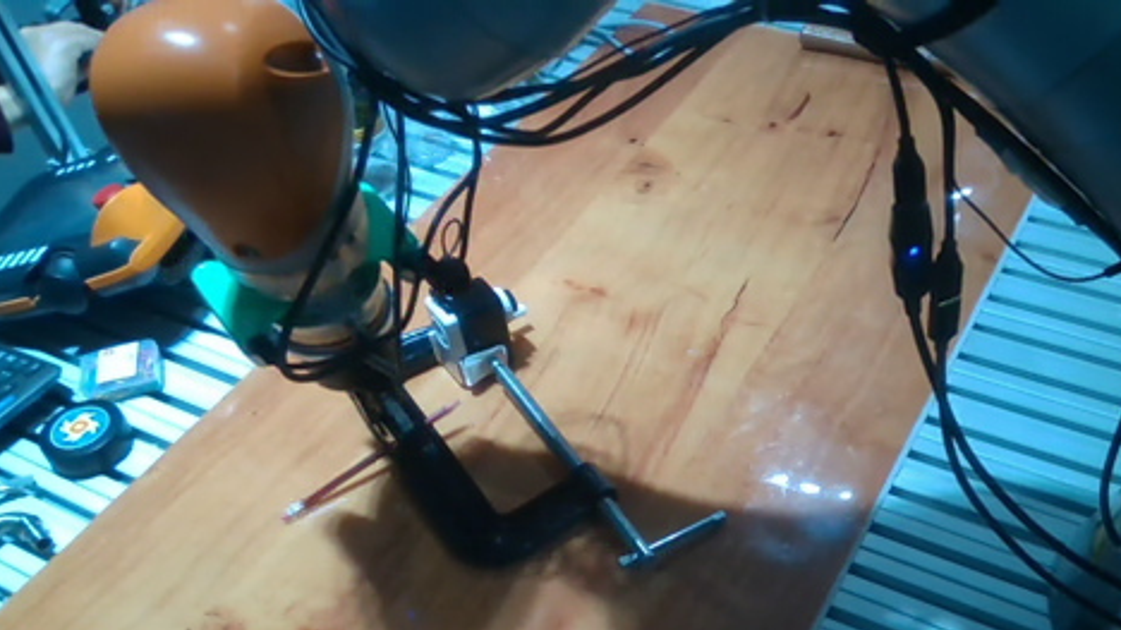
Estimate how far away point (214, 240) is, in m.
0.67
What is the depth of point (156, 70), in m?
0.57
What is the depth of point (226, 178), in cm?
61.3
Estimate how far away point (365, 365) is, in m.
0.82
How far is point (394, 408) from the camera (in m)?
0.86
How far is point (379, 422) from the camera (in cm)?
89.8
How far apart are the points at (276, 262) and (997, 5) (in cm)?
46.2
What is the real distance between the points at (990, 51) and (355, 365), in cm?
52.3
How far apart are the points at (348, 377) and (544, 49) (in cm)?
36.5
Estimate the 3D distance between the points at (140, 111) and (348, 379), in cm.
27.8
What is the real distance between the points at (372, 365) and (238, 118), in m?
0.27
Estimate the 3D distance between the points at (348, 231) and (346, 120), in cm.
7.8
